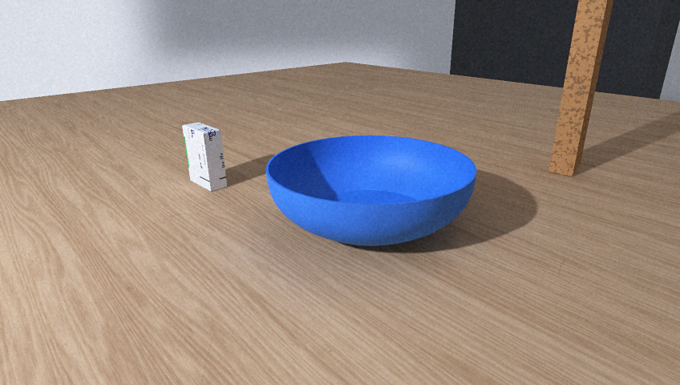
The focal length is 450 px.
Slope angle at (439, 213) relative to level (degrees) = 80
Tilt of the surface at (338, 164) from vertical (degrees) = 30
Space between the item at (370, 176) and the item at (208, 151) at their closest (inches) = 2.6
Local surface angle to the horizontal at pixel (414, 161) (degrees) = 68
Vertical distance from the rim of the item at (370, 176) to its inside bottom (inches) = 1.5
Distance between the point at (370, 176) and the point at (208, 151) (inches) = 5.1
